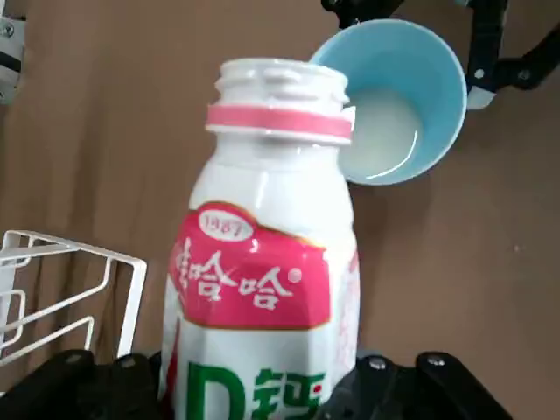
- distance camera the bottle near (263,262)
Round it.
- The bottle near (263,262) sits about 8 cm away.
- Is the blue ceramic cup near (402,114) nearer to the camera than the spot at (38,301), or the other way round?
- The blue ceramic cup near (402,114) is nearer the lens.
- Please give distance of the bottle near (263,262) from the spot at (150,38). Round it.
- About 27 cm.
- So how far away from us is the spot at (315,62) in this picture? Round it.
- Its depth is about 16 cm.
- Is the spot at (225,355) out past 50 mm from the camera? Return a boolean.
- True
